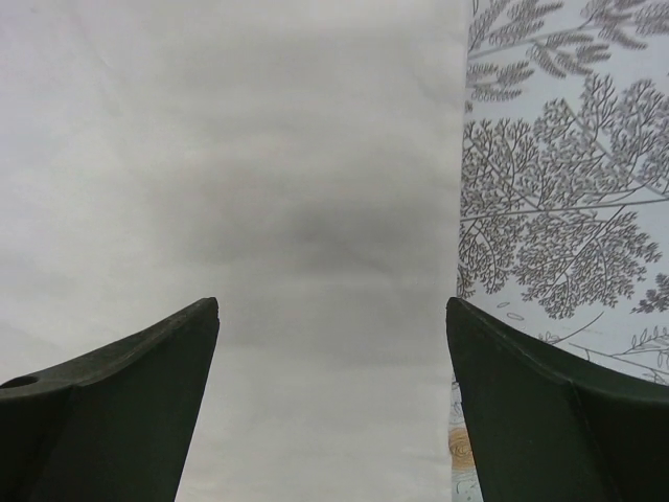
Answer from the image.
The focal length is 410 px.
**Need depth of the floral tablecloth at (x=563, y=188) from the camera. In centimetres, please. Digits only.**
16.9

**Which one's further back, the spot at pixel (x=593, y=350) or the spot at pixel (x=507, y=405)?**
spot at pixel (x=593, y=350)

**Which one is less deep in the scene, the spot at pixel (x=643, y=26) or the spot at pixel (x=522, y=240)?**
spot at pixel (x=643, y=26)

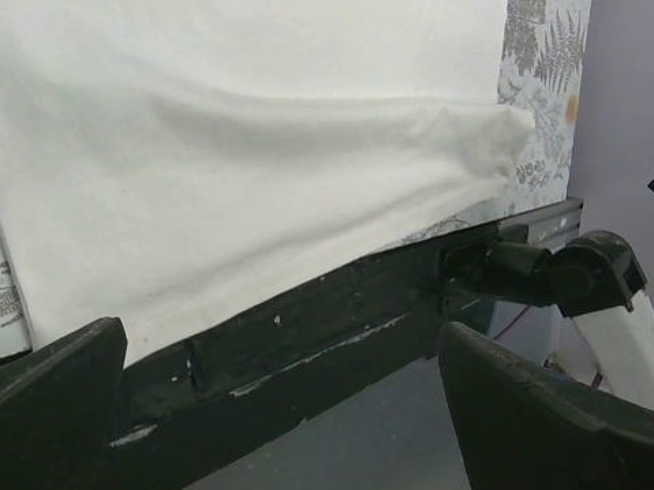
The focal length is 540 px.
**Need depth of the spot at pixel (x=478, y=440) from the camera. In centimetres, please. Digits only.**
12.0

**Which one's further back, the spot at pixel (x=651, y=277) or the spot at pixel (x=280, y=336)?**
spot at pixel (x=651, y=277)

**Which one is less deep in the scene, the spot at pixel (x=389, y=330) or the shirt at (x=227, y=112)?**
shirt at (x=227, y=112)

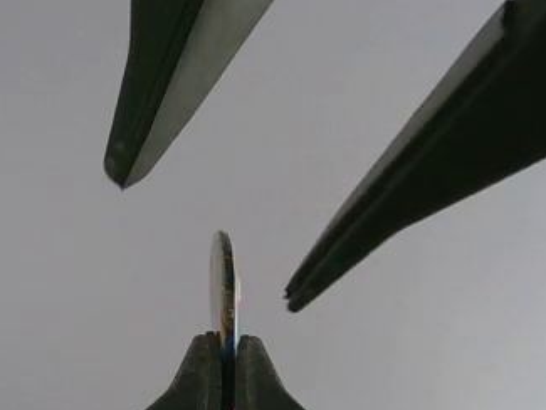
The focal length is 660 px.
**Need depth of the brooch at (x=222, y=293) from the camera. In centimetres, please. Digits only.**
13.4

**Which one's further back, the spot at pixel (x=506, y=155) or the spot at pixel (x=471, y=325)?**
spot at pixel (x=471, y=325)

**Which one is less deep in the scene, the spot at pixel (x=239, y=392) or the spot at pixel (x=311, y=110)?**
spot at pixel (x=239, y=392)

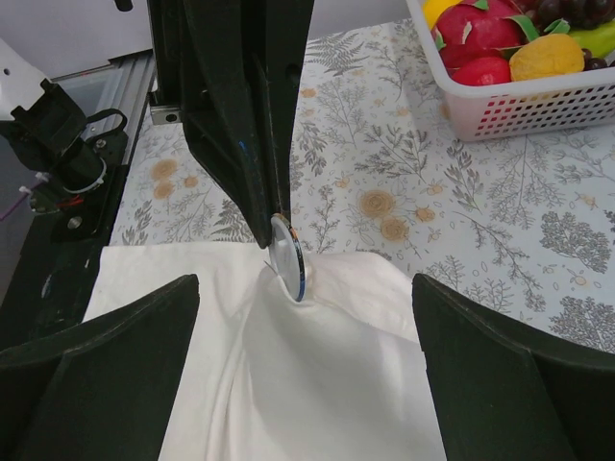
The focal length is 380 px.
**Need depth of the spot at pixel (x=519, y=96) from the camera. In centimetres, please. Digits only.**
37.1

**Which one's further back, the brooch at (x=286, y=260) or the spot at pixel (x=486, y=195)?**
spot at pixel (x=486, y=195)

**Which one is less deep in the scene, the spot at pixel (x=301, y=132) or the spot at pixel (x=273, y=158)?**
spot at pixel (x=273, y=158)

